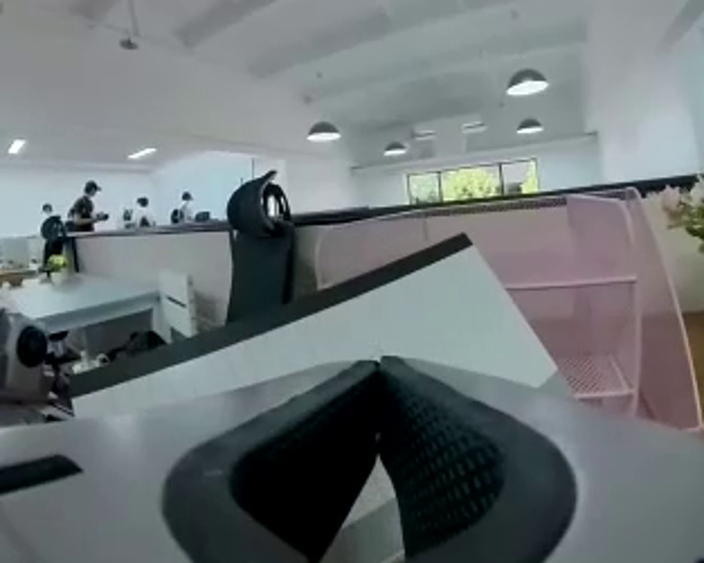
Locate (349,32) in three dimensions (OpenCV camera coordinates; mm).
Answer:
(-88, -3342, 3797)

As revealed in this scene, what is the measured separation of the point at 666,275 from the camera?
0.286 meters

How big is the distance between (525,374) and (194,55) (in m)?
5.504

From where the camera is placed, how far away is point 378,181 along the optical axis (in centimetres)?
605.1

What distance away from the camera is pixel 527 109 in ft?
16.577

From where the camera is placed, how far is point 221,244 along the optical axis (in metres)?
1.263

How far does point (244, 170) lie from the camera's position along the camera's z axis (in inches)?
224.25

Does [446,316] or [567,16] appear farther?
[567,16]

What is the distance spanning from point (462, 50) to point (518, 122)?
1.898 meters

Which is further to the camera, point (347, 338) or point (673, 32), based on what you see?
point (673, 32)

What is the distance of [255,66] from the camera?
4.428 metres

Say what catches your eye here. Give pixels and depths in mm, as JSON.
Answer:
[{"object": "notebook", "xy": [345, 336], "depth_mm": 147}, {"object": "organizer", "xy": [630, 287], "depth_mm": 176}]

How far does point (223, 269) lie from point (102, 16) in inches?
153.28

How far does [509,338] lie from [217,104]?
580.5cm

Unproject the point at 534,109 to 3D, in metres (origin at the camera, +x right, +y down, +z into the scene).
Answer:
(3.287, -2.950, 4.992)

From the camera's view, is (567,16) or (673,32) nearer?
(673,32)

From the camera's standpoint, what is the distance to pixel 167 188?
17.708 ft

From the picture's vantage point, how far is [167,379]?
126mm
